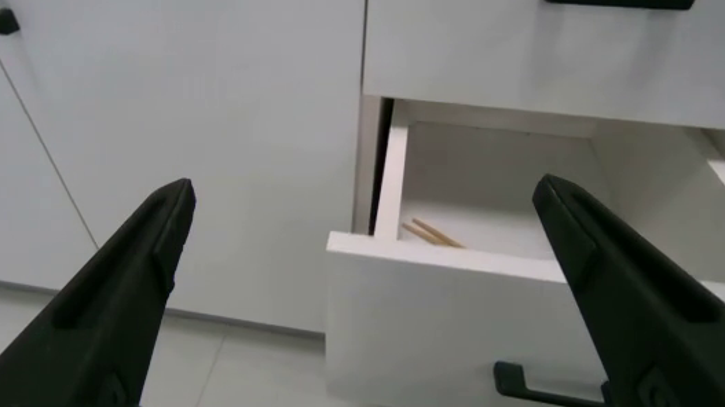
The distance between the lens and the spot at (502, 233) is 21.4 in.
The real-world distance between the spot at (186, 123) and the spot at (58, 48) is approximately 5.3 in.
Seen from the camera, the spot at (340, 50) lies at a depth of 15.6 in.
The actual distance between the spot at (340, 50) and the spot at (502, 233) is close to 11.4 in.
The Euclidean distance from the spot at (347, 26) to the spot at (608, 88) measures 8.9 in.
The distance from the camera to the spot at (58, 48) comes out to 16.7 in.
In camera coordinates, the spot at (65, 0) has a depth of 15.5 in.
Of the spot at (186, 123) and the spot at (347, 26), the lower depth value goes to the spot at (347, 26).
